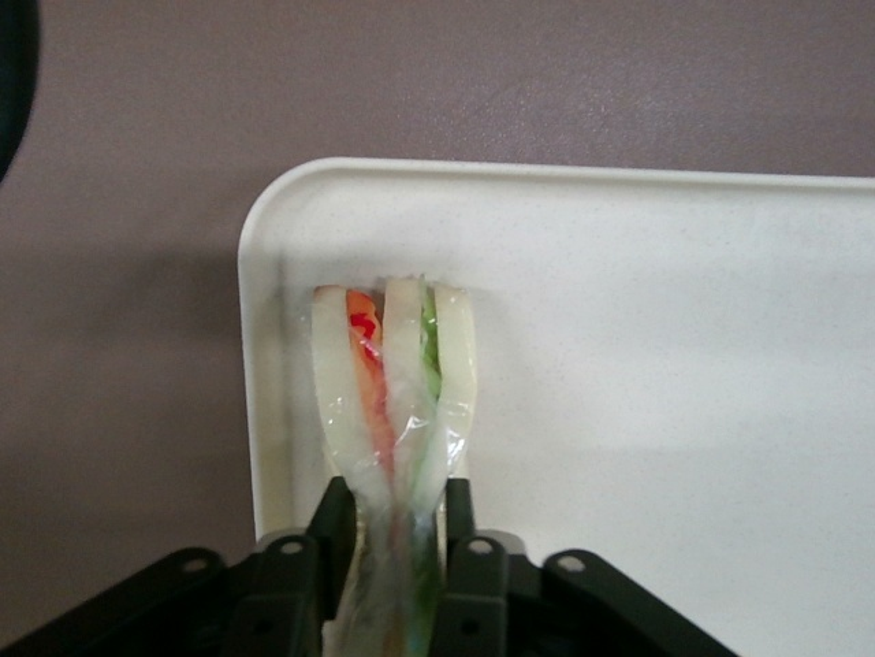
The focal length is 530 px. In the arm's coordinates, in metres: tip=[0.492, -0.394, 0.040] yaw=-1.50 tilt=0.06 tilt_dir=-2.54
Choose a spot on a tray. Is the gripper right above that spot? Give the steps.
Tray: pixel (655, 412)
Where the gripper would land: (401, 505)
Gap right in the picture ≈ 0.094 m
Gap up in the picture ≈ 0.014 m
Picture right, in the arm's axes = (cos(yaw), sin(yaw)) = (cos(-1.50), sin(-1.50)) = (0.071, -0.997)
Picture up, in the arm's axes = (-sin(yaw), cos(yaw)) = (0.997, 0.071)
Move = gap right · picture right + gap up · picture up = 0.094 · (0.071, -0.997) + 0.014 · (0.997, 0.071) = (0.021, -0.093) m
Target = tip + move = (0.492, -0.394) + (0.021, -0.093) = (0.513, -0.487) m
Distance to move = √(0.021² + (-0.093)²) = 0.095 m
Lined up (within 0.02 m)? 0.095 ≥ 0.02, so no
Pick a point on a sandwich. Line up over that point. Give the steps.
Sandwich: pixel (395, 397)
Where the gripper would land: (401, 505)
Gap right in the picture ≈ 0.000 m
Gap up in the picture ≈ 0.038 m
Picture right, in the arm's axes = (cos(yaw), sin(yaw)) = (cos(-1.50), sin(-1.50)) = (0.071, -0.997)
Picture up, in the arm's axes = (-sin(yaw), cos(yaw)) = (0.997, 0.071)
Move = gap right · picture right + gap up · picture up = 0.000 · (0.071, -0.997) + 0.038 · (0.997, 0.071) = (0.038, 0.003) m
Target = tip + move = (0.492, -0.394) + (0.038, 0.003) = (0.530, -0.391) m
Distance to move = √(0.038² + 0.003²) = 0.038 m
Lined up to begin with (within 0.02 m)? 0.038 ≥ 0.02, so no
